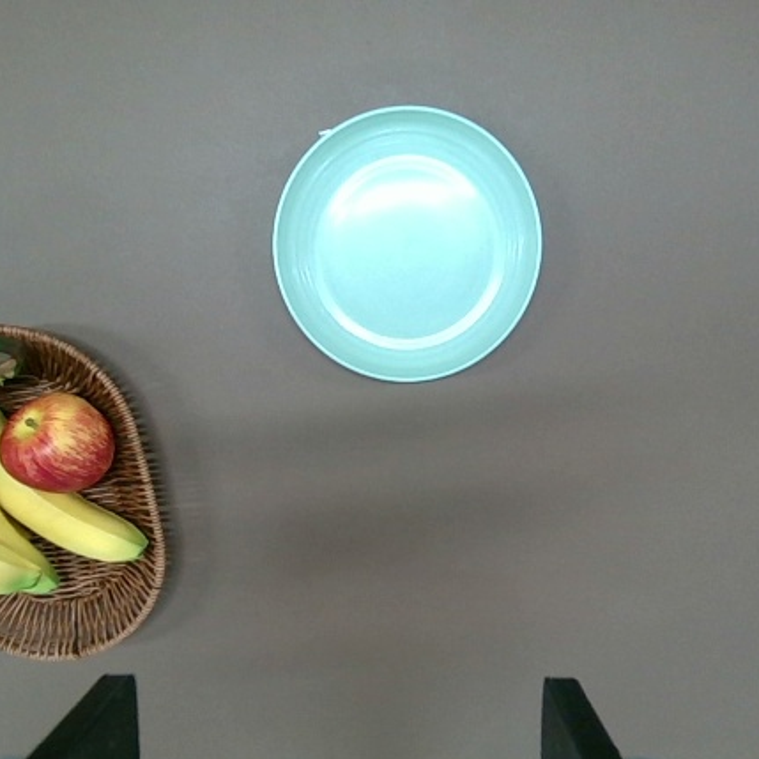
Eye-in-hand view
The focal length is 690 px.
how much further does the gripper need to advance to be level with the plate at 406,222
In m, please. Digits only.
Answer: 0.372
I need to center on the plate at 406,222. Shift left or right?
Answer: right
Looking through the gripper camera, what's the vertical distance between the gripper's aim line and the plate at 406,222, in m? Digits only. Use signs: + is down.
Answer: -0.189
